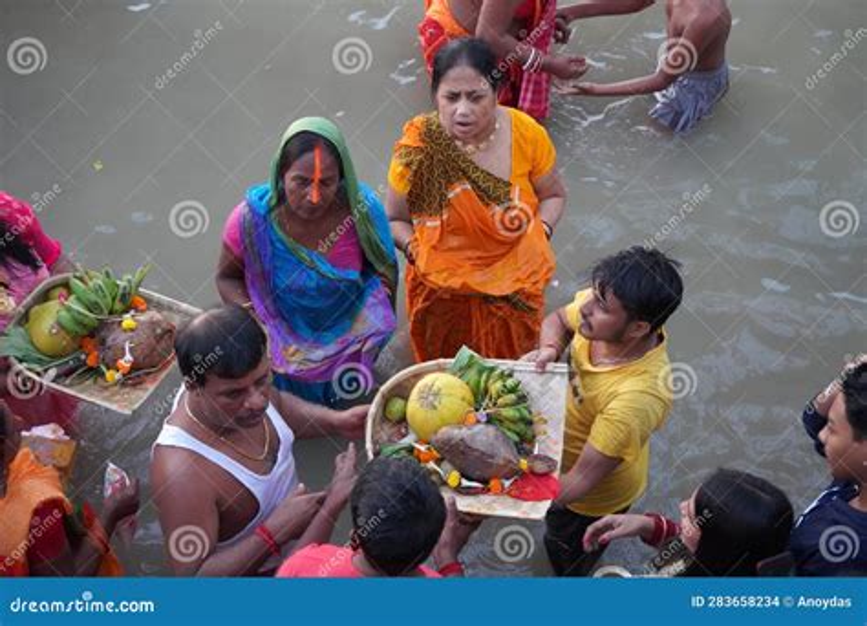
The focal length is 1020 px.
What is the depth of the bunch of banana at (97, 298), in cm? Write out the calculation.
Edge pixels: (58, 323), (146, 268)
Real size ≈ 37.5 cm
Apparent size = √((146 − 58)² + (323 − 268)²) = 104 px
Depth = focal length × real size ÷ apparent size = 1020 × 37.5 ÷ 104 = 367.8 cm
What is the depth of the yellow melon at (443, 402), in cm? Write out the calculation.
Edge pixels: (428, 373), (428, 441)
Real size ≈ 21.7 cm
Apparent size = 441 − 373 = 68 px
Depth = focal length × real size ÷ apparent size = 1020 × 21.7 ÷ 68 = 325.5 cm
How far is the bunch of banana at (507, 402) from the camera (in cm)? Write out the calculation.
Edge pixels: (499, 368), (523, 445)
Real size ≈ 26.1 cm
Apparent size = √((523 − 499)² + (445 − 368)²) = 81 px
Depth = focal length × real size ÷ apparent size = 1020 × 26.1 ÷ 81 = 328.7 cm
